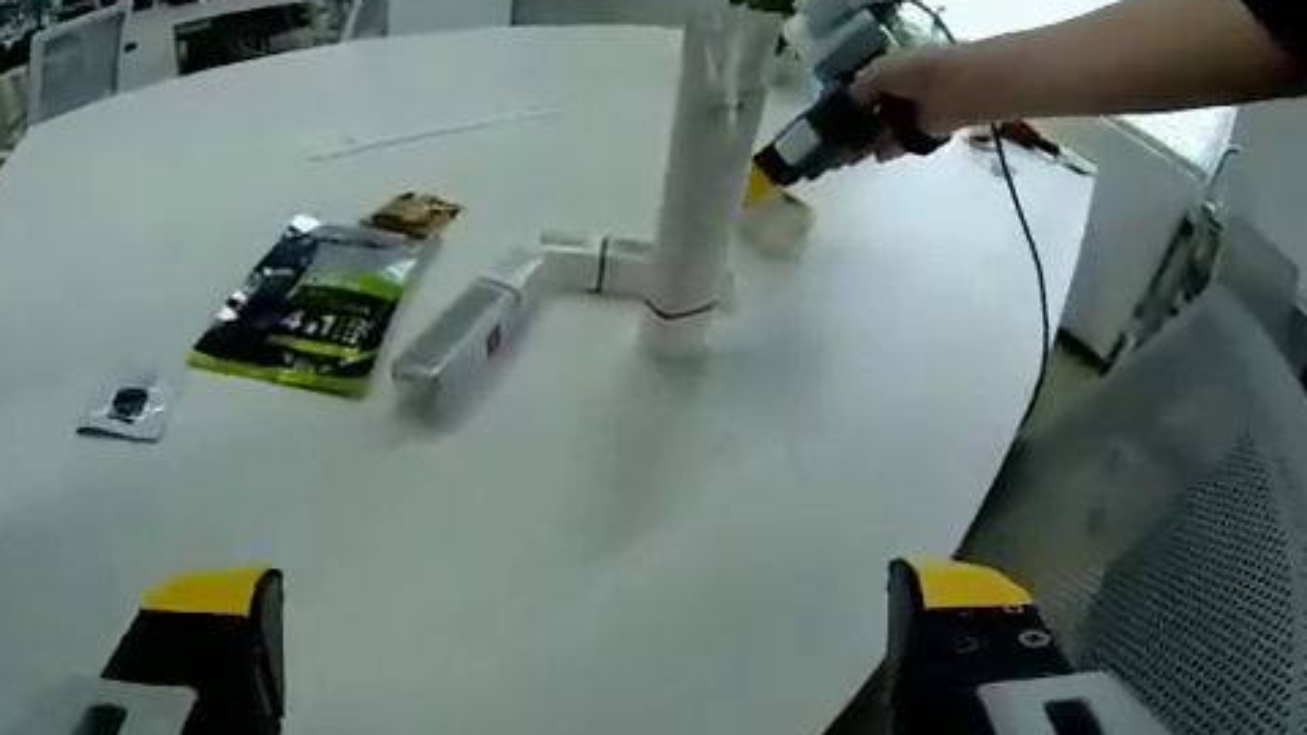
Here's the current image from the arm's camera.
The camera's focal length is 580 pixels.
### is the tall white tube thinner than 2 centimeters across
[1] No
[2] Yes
1

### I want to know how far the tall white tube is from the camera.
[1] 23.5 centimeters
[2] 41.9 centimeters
1

